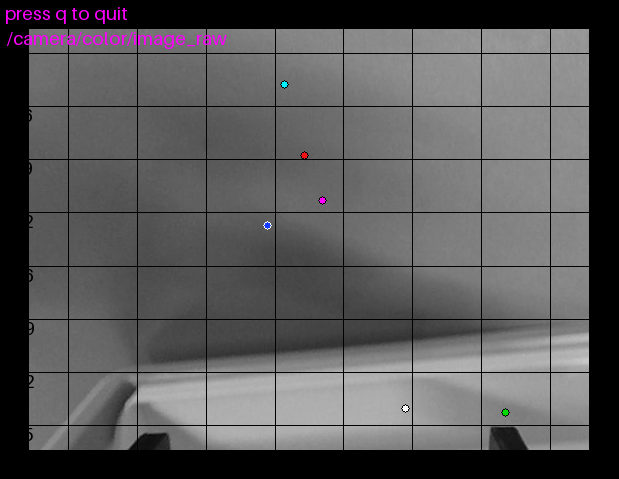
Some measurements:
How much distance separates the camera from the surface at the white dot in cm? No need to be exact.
26 cm
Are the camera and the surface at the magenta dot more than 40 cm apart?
no
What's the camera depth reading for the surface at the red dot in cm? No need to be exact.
25 cm
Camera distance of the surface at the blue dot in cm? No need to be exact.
27 cm
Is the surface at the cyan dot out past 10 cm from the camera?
yes
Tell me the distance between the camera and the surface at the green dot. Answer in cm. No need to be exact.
25 cm
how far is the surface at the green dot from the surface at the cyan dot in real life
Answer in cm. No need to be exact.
18 cm
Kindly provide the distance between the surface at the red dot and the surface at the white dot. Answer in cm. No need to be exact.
13 cm
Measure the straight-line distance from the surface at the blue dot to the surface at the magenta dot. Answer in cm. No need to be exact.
3 cm
